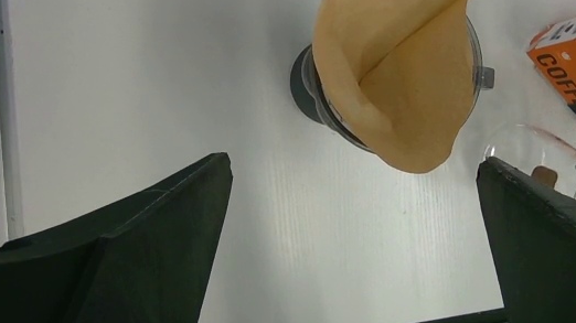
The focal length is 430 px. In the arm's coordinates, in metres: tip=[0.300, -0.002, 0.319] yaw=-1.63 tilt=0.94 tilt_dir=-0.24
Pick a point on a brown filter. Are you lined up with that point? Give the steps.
Brown filter: pixel (393, 56)
Spot straight below the gripper: (286, 144)
Offset right in the image ≈ 0.057 m
Offset up in the image ≈ 0.063 m
Image right, in the arm's axes = (cos(yaw), sin(yaw)) = (cos(-1.63), sin(-1.63)) = (-0.059, -0.998)
Image up, in the arm's axes = (-sin(yaw), cos(yaw)) = (0.998, -0.059)
Move = offset right * image right + offset up * image up = 0.057 * (-0.059, -0.998) + 0.063 * (0.998, -0.059) = (0.060, -0.061) m
Target = tip + move = (0.300, -0.002) + (0.060, -0.061) = (0.360, -0.063) m
Length of the move = sqrt(0.060^2 + (-0.061)^2) = 0.086 m
Lined up (within 0.02 m)? 0.086 >= 0.02, so no
